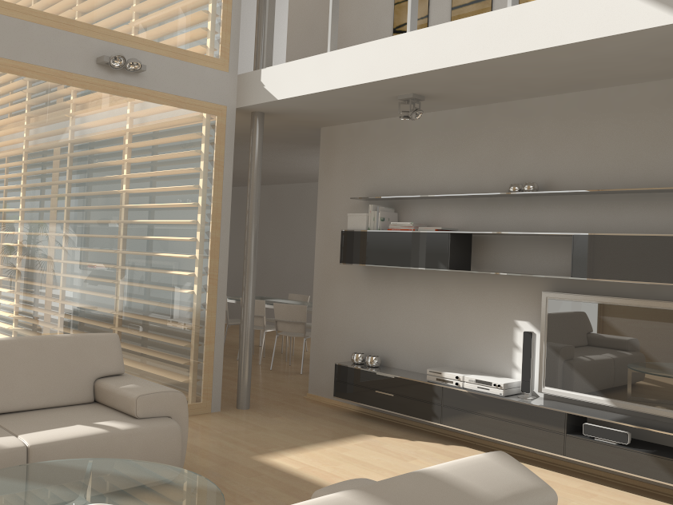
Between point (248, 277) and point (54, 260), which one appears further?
point (248, 277)

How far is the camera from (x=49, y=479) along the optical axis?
3168mm

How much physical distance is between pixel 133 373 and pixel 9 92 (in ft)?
7.66

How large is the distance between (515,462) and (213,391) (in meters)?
4.33

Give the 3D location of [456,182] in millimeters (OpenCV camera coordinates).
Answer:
(995, -581, 5905)

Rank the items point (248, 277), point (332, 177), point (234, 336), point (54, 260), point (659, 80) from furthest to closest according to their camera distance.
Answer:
point (234, 336) > point (332, 177) > point (248, 277) > point (54, 260) > point (659, 80)

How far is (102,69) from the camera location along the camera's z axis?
5.37 metres

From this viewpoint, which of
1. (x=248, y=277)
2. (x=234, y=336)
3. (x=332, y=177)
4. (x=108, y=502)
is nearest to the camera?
(x=108, y=502)

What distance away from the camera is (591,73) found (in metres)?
4.68

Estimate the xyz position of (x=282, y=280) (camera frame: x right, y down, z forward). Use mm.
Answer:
(-1010, 514, 13233)

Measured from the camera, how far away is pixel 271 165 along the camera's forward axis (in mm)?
10485

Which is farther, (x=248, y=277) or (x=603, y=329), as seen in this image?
(x=248, y=277)

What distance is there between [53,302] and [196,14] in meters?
2.68

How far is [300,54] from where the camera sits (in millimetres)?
7353

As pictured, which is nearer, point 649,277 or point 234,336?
point 649,277

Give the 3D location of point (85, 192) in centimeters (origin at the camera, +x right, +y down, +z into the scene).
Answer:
(-191, -45, 531)

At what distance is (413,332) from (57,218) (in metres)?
3.05

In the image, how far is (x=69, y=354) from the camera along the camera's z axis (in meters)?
4.39

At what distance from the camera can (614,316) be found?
486 cm

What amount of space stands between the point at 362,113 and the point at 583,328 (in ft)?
8.67

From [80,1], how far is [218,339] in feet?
9.76

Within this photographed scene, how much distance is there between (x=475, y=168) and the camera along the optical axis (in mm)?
5778

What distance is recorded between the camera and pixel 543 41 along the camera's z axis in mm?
4164
